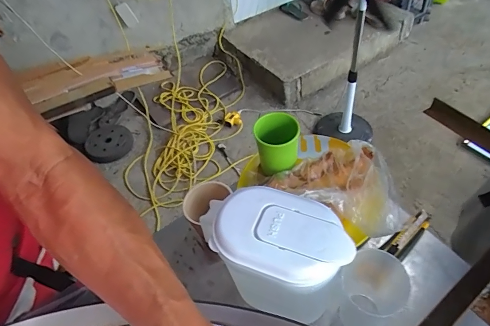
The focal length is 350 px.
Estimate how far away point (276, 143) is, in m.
0.557
